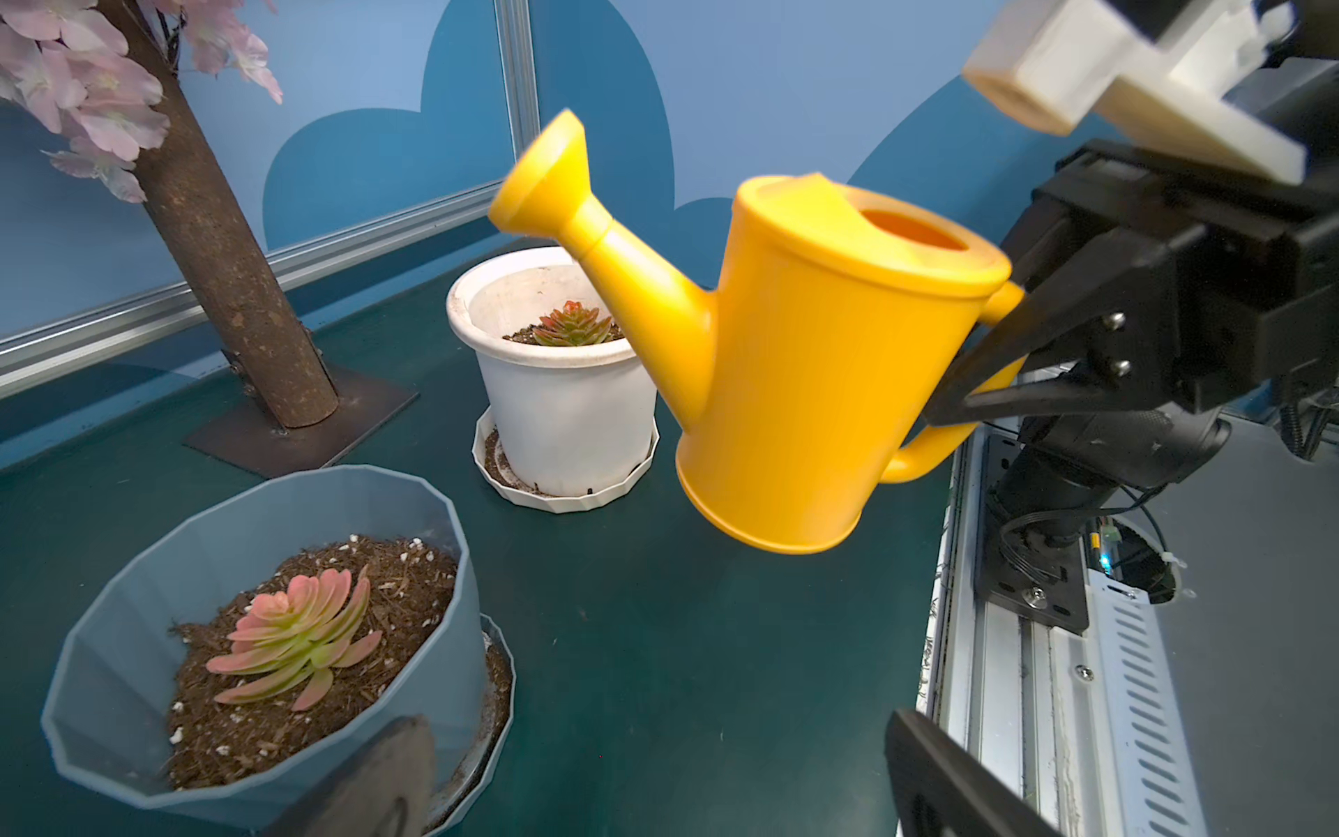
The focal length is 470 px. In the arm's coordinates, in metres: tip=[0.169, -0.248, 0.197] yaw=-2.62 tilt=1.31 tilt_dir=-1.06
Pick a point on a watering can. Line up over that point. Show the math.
Watering can: pixel (811, 376)
Going straight down, the gripper lands: below the picture
Offset right in the picture ≈ 0.050 m
Offset up in the picture ≈ 0.095 m
Picture right, in the arm's axes = (cos(yaw), sin(yaw)) = (cos(-2.62), sin(-2.62)) = (-0.867, -0.498)
Picture up, in the arm's axes = (-sin(yaw), cos(yaw)) = (0.498, -0.867)
Move = offset right × picture right + offset up × picture up = 0.050 × (-0.867, -0.498) + 0.095 × (0.498, -0.867) = (0.004, -0.107) m
Target = tip + move = (0.169, -0.248) + (0.004, -0.107) = (0.173, -0.355) m
Length of the move = √(0.004² + (-0.107)²) = 0.107 m
Lined up already (within 0.02 m)? 0.107 ≥ 0.02, so no
